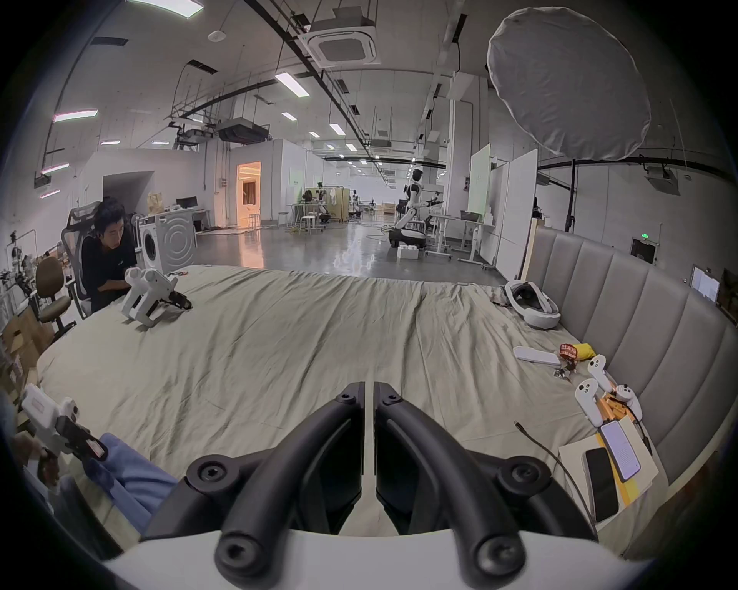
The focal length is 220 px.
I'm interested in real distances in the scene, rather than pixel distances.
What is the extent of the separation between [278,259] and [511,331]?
3.29 metres

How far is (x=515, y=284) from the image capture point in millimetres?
795

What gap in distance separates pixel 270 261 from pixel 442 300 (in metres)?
3.02

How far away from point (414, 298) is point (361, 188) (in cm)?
662.3

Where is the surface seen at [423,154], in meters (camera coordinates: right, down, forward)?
(1.725, -4.470, 5.891)

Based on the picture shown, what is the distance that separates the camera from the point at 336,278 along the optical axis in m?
0.95

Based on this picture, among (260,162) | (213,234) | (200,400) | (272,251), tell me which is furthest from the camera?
(260,162)

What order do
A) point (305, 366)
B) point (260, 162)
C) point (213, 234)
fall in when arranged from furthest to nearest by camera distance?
point (260, 162)
point (213, 234)
point (305, 366)

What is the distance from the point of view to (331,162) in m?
6.34

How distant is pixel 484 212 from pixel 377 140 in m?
5.14

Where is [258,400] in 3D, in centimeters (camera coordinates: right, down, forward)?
(-20.2, 19.2, 33.8)

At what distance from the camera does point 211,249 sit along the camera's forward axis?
12.360 ft

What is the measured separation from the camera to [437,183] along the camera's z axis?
612.2 centimetres

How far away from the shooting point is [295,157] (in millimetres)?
6070

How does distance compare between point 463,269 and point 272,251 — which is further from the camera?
point 272,251

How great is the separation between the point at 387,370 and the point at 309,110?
7.67 metres

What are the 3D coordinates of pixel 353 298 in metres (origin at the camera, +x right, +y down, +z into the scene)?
(-0.057, 0.009, 0.775)

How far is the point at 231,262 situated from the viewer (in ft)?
9.97

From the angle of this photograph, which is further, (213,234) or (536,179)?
(213,234)

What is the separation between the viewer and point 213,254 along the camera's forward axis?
11.275 ft

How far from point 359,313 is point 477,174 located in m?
4.04

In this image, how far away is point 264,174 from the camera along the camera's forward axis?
586.4 centimetres

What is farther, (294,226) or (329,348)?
(294,226)
